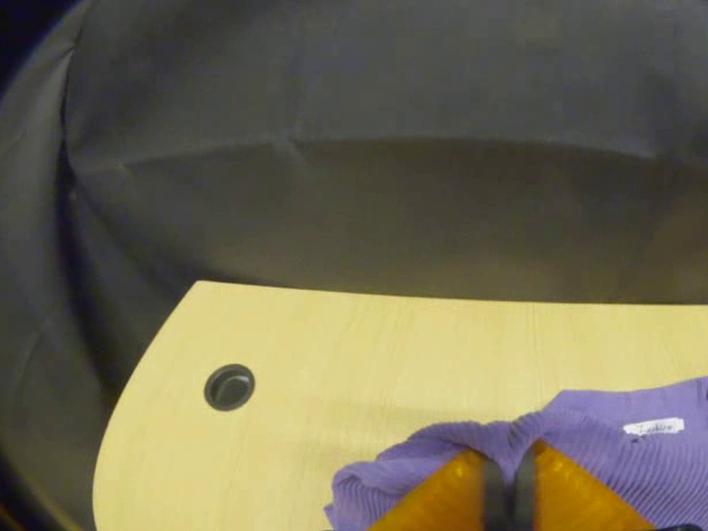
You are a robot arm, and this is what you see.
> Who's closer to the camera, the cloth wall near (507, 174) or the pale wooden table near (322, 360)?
the cloth wall
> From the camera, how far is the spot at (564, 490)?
7.9 centimetres
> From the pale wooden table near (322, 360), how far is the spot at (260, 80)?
30.7 centimetres
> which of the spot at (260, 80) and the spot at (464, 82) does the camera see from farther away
the spot at (260, 80)
